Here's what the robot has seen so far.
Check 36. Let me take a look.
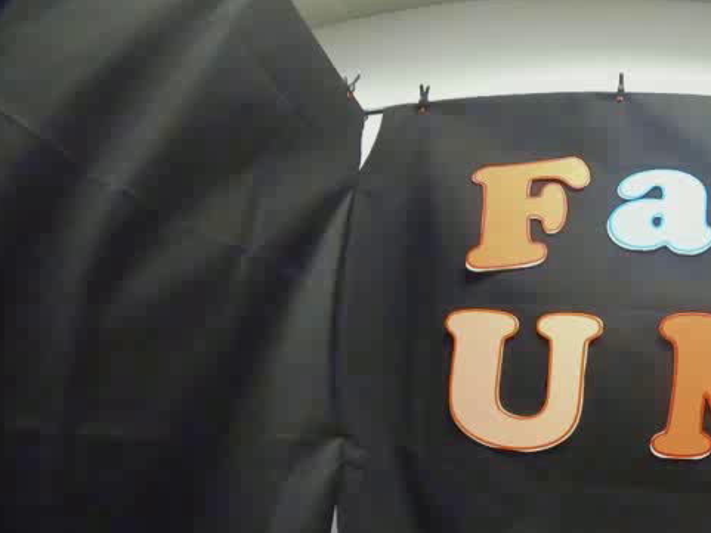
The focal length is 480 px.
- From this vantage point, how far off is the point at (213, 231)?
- Depth: 87.3 cm.
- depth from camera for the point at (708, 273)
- Roughly 70.2 cm.
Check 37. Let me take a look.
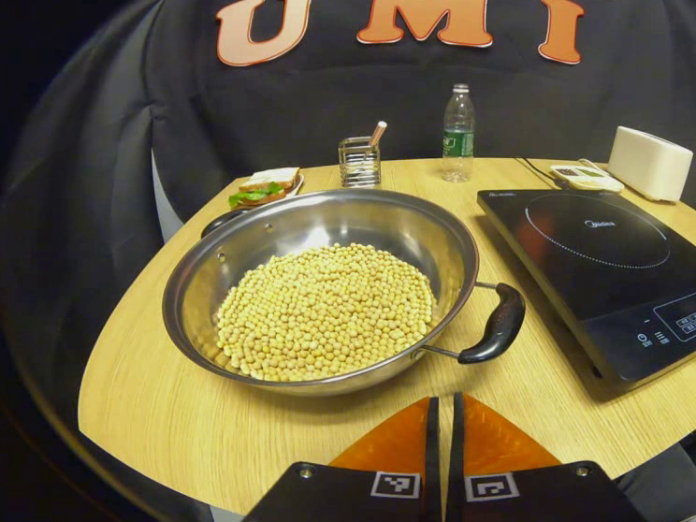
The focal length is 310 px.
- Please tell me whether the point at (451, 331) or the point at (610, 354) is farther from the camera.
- The point at (451, 331), I'd say.
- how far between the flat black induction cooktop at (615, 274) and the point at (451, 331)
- About 17.6 cm apart.
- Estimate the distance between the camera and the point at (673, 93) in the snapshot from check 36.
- Somewhere near 87.5 cm.
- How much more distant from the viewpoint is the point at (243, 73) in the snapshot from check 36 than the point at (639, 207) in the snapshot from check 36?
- It's 13.3 cm farther away.
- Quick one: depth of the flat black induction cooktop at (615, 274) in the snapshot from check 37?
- Roughly 20.0 cm from the viewpoint.
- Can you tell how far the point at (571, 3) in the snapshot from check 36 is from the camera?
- About 131.5 cm.
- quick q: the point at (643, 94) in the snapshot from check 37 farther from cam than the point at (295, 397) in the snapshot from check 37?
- Yep.
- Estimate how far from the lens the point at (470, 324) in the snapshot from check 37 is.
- Maybe 25.6 cm.
